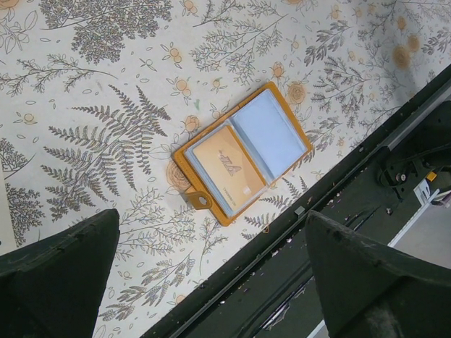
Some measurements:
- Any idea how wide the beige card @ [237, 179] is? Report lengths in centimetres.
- I'd estimate 5.0 centimetres.
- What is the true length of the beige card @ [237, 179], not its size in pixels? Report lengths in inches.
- 3.3 inches or so.
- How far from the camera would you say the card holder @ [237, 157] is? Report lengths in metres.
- It's 0.357 metres away.
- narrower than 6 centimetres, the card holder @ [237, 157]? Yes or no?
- No.
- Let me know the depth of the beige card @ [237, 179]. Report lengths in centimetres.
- Close to 35.7 centimetres.
